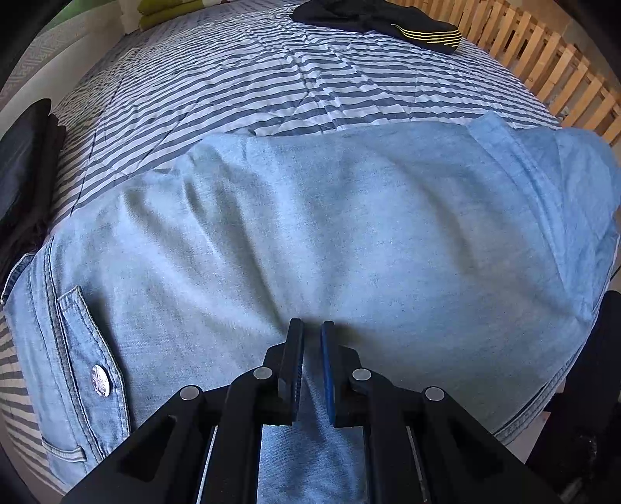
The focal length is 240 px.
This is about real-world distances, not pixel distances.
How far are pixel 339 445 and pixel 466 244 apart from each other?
0.499 feet

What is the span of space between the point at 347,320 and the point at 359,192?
81 millimetres

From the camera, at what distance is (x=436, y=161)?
16.9cm

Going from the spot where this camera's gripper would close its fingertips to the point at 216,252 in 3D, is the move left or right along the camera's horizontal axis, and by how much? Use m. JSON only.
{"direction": "left", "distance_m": 0.055}

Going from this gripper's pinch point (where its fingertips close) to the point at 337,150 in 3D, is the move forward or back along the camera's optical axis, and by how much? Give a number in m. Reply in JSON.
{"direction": "forward", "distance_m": 0.028}

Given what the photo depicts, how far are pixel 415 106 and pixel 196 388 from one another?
0.306m

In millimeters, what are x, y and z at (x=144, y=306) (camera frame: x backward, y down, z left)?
(-123, 29, 106)

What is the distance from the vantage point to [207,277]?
0.127 meters

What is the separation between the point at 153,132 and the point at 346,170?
212 mm

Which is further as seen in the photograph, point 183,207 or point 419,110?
point 419,110

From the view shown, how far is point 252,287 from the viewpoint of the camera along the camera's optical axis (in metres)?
0.128

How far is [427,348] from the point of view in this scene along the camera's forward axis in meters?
0.121

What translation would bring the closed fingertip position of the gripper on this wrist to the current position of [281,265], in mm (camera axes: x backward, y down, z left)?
(-5, -32, 16)

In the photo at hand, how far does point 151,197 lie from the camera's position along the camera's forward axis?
0.148m

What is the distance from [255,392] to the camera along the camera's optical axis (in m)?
0.067

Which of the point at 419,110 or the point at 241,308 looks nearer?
the point at 241,308

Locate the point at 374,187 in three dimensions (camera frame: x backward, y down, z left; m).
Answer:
(-0.150, -0.050, -0.042)

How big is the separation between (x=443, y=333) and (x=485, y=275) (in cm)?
5.8

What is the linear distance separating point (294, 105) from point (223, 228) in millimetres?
154

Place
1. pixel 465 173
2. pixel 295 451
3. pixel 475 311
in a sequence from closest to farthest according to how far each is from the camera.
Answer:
pixel 295 451 → pixel 475 311 → pixel 465 173

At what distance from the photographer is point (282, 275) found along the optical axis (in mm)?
134

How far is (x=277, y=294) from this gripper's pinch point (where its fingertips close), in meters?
0.024

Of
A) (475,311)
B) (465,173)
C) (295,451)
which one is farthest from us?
(465,173)

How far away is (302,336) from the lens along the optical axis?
0.108m

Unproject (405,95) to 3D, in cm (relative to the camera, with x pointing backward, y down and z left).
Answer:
(-21.6, -19.7, -11.3)

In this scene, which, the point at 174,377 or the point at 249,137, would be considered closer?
the point at 174,377

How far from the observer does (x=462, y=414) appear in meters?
0.051
